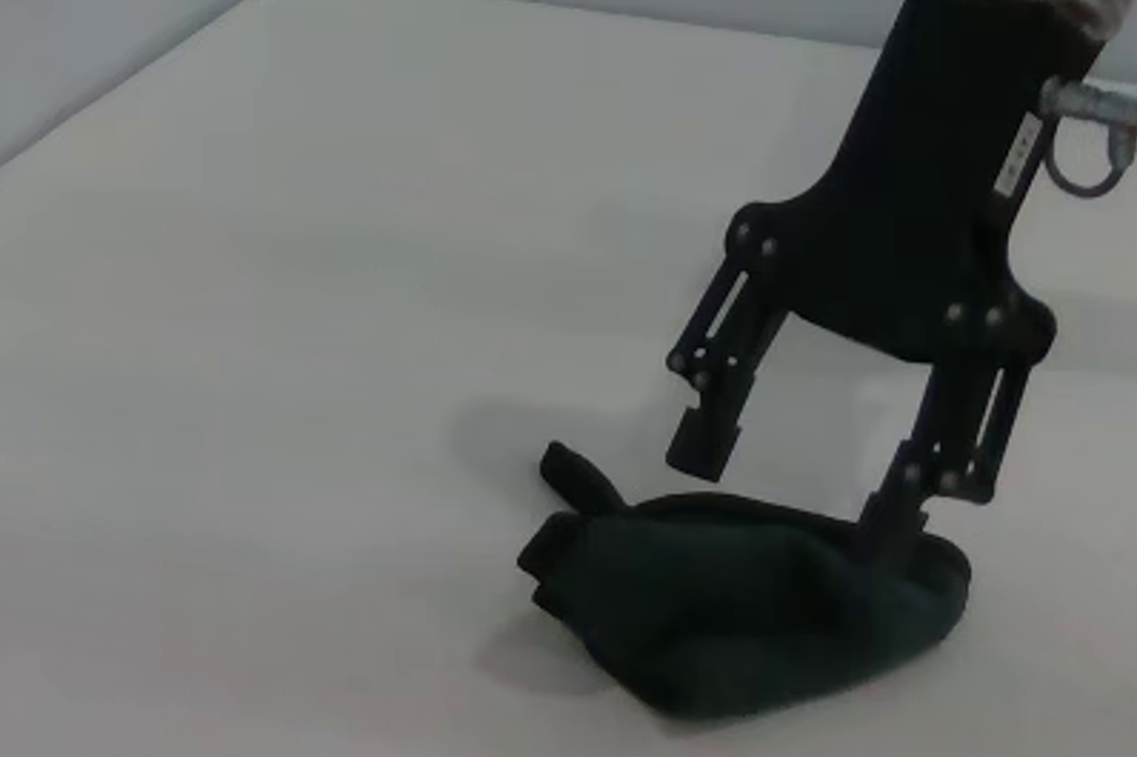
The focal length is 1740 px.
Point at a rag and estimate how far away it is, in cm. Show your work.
Pixel: (735, 604)
Edge pixels: (562, 622), (968, 577)
Span in the image = sqrt((968 - 562)**2 + (622 - 577)**2) = 408 px
Physical span ~ 12.4 cm
Distance = focal length * physical span / span in the image = 1740 * 12.4 / 408 = 52.9 cm
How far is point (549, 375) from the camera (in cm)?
64.4
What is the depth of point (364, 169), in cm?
79.9
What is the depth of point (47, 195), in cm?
76.2
